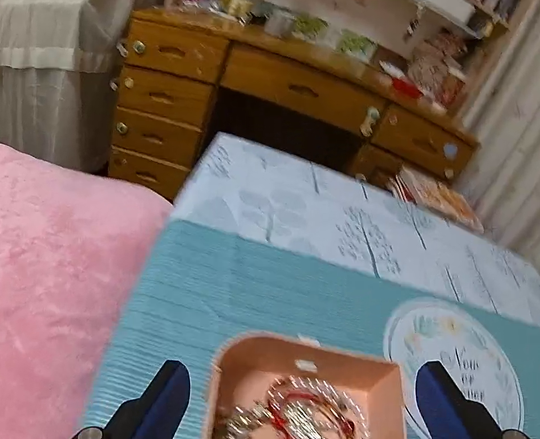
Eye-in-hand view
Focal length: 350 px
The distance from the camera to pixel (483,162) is 999 millimetres.
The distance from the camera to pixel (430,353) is 306 millimetres.
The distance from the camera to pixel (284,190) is 445 millimetres.
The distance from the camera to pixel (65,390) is 285 millimetres.
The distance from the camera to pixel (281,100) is 1015 millimetres.
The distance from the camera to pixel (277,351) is 220 millimetres.
